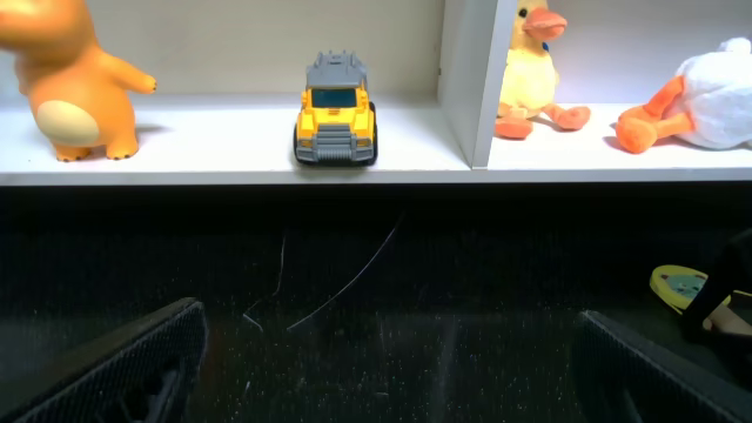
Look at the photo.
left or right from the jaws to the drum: right
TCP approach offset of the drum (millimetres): 188
